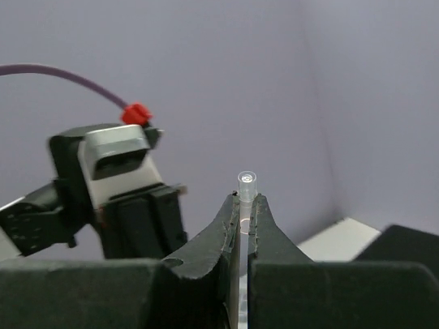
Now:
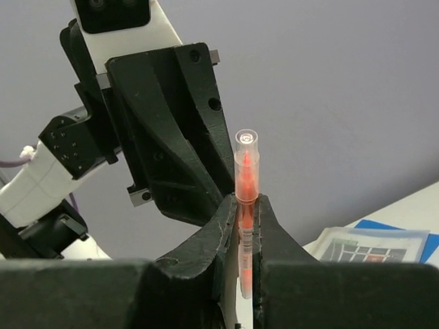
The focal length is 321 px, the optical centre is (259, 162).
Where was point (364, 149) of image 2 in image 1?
hidden
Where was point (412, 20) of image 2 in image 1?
[298, 108]
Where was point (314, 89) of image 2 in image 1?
[221, 157]
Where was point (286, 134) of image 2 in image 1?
[195, 195]
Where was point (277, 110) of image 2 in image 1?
[188, 174]
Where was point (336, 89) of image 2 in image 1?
[239, 158]
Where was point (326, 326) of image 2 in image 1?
on the gripper
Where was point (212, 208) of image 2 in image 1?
moved
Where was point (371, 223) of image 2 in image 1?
hidden
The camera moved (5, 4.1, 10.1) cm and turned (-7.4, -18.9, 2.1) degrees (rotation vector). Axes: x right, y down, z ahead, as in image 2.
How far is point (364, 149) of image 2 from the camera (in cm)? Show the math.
Same point in image 1: hidden, so can't triangulate
Estimated depth ≈ 77.5 cm
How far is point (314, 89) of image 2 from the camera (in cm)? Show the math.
Same point in image 1: (221, 157)
Lens distortion: small
With the camera's turn undone = (221, 157) rotated by (7.4, 18.9, -2.1) degrees = (327, 114)
Disparity in y = 114 - 89 = 25 px
Pixels from centre = 114 - 162 = -48 px
Depth = (focal length × move down - pixels from centre × move ahead) / disparity = (321 × 4.1 - (-48) × 10.1) / 25 = (1316.1 - (-484.8)) / 25 = 1800.9 / 25 = 72.0 cm
